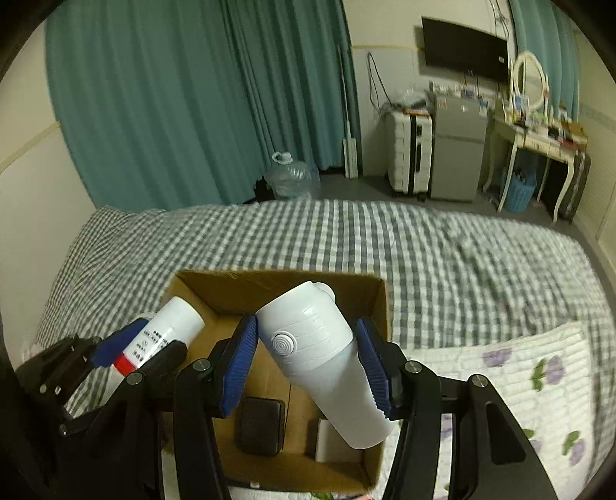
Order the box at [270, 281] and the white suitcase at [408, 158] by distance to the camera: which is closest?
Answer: Pretty sure it's the box.
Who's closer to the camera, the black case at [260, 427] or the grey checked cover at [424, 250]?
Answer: the black case
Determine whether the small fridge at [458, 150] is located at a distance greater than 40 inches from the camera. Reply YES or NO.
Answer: YES
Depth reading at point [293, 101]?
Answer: It's about 66.3 inches away.
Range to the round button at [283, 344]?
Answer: The camera is 4.1 inches from the round button at [283, 344].
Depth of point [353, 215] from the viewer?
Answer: 15.6 inches, roughly.
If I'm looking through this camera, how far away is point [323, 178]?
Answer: The depth is 82.9 inches.
